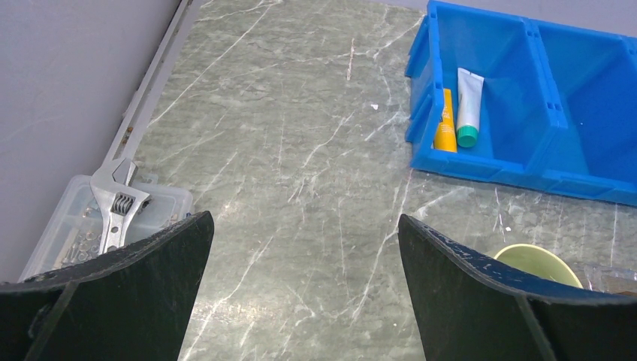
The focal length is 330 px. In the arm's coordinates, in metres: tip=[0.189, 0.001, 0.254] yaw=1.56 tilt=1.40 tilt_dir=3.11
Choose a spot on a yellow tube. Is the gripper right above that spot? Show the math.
Yellow tube: pixel (445, 133)
Where the gripper would land: (284, 304)
Gap right in the image ≈ 0.215 m
Gap up in the image ≈ 0.233 m
Image right, in the arm's axes = (cos(yaw), sin(yaw)) = (cos(1.56), sin(1.56)) = (0.011, 1.000)
Image up, in the arm's axes = (-sin(yaw), cos(yaw)) = (-1.000, 0.011)
Move = gap right × image right + gap up × image up = 0.215 × (0.011, 1.000) + 0.233 × (-1.000, 0.011) = (-0.231, 0.218) m
Target = tip + move = (0.189, 0.001) + (-0.231, 0.218) = (-0.042, 0.219) m
Length of the move = √((-0.231)² + 0.218²) = 0.318 m
Lined up (within 0.02 m)? 0.318 ≥ 0.02, so no
